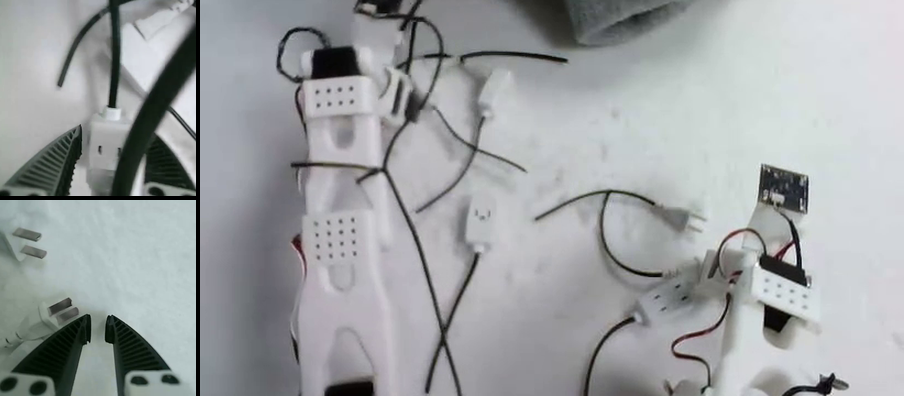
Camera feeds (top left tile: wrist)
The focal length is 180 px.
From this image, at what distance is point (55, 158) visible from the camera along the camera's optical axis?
96 mm

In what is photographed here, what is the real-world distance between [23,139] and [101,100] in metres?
0.078

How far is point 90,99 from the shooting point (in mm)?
154

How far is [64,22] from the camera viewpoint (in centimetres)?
14.5

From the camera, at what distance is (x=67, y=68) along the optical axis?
149 millimetres

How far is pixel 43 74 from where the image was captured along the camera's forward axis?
152mm

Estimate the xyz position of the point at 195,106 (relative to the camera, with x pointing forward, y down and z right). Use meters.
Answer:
(0.143, 0.006, 0.074)

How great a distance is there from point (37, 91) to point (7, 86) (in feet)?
0.092

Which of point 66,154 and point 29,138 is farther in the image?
point 29,138

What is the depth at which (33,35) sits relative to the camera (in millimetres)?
152

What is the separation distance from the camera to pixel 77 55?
0.150m

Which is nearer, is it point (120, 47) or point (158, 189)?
point (158, 189)

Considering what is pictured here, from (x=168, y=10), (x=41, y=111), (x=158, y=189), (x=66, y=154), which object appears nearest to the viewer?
(x=158, y=189)

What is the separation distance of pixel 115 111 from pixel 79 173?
0.071 m

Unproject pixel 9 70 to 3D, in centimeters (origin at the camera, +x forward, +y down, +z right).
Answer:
(15.7, -2.3, -7.6)

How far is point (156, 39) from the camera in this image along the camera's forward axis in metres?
0.142

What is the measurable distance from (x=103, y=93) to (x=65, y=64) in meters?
0.039

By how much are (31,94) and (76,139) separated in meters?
0.066

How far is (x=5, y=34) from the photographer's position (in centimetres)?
15.5

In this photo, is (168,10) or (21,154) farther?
(21,154)

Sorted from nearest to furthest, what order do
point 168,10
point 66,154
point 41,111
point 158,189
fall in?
point 158,189 < point 66,154 < point 168,10 < point 41,111

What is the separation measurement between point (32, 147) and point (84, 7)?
0.125 meters

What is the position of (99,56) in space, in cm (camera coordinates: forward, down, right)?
(14.9, -3.3, 0.1)
